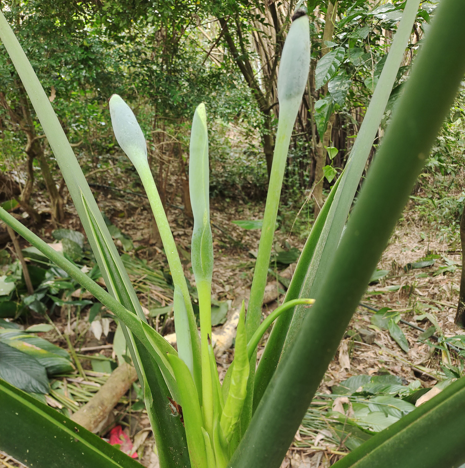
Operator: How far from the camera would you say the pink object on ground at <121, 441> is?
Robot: 50.5 inches
